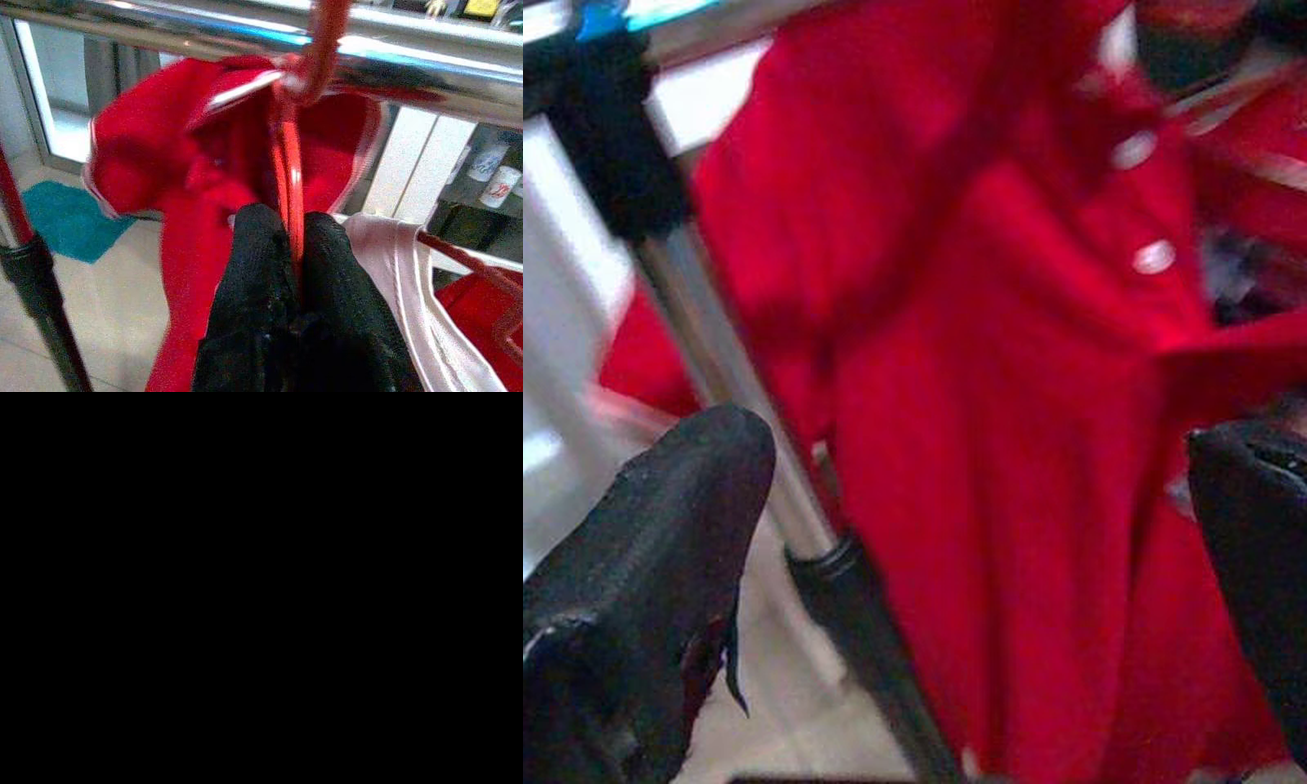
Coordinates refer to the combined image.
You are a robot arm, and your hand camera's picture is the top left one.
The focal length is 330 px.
The range from the camera to the point at (333,305) is 6 cm.
Comparing the point at (390,191) with the point at (287,192), the nearer to the camera is the point at (287,192).
Seen from the camera, the point at (422,161) lies at a depth of 70 cm.
The 3D distance between the point at (402,290) and the point at (422,161) comes to 55 cm.
Depth-wise, of the point at (443,361) and the point at (91,257), the nearer is the point at (443,361).
In camera coordinates, the point at (402,290) has a depth of 22 cm.
distance from the point at (287,192) to the point at (390,191) is roughly 71 cm
